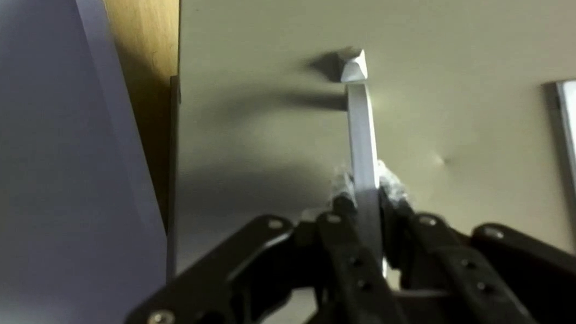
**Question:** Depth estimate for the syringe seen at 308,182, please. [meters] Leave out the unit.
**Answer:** syringe not found

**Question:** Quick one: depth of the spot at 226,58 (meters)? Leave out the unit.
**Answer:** 0.210

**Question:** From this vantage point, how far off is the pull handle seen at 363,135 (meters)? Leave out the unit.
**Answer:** 0.170

